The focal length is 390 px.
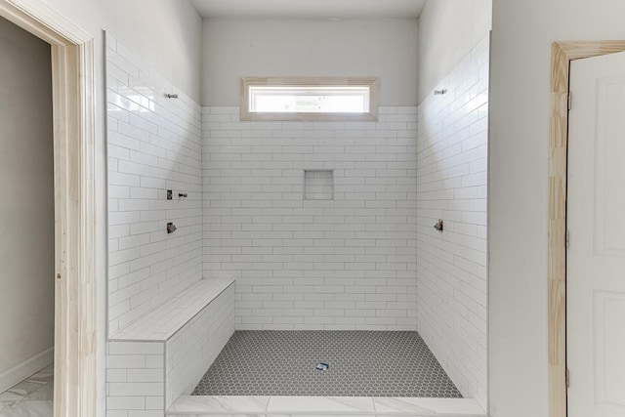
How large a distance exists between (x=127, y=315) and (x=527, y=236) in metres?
2.23

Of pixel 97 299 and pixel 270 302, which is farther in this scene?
pixel 270 302

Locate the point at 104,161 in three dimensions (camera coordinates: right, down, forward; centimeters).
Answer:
(-107, -24, 201)

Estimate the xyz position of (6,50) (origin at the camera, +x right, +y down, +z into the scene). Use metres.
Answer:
(-1.90, -0.98, 2.43)

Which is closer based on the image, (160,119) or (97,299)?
(97,299)

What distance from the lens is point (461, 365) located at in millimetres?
2324

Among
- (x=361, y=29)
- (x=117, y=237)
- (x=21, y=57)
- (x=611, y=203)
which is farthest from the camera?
(x=361, y=29)

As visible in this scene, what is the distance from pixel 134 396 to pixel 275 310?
1.54 m

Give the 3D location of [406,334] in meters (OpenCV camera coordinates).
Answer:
(0.80, 1.07, 3.32)

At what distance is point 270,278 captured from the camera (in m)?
3.44

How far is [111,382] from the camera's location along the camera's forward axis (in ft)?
6.66

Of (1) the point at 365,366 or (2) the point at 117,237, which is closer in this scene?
(2) the point at 117,237

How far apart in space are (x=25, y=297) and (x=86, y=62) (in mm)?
1682

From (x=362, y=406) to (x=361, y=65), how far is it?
264cm

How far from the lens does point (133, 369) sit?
80.0 inches

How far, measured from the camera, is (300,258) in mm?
3439

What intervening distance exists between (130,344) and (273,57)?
251 cm

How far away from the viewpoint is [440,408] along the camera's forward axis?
207 cm

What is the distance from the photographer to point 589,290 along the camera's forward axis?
184 centimetres

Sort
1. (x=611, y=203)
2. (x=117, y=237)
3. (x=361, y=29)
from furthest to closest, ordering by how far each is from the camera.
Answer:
(x=361, y=29), (x=117, y=237), (x=611, y=203)

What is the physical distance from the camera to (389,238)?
341 centimetres

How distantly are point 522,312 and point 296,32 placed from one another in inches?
108

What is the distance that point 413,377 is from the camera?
2.50 meters
